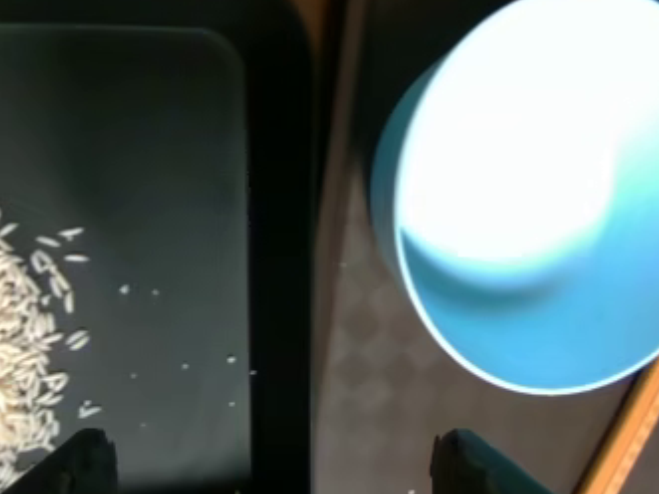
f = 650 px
To get my fingers lined up with the black tray seen at (136,134), which way and how far do I move sideways (inches)? Roughly 1.6 in to the left for the black tray seen at (136,134).
Which way should I jog the tool to line it up with the bowl seen at (556,184), left or right? Right!
Tell me whether the hand should shift up or down, as the wrist camera sees it, to point at the black tray seen at (136,134). Direction: up.
How far ahead of the fingertips is the black tray seen at (136,134), measured along the gripper's pointing direction (inches)? 4.8 in more.
How far ahead of the fingertips is the bowl seen at (556,184), measured along the gripper's pointing direction (inches)? About 5.9 in, forward only.
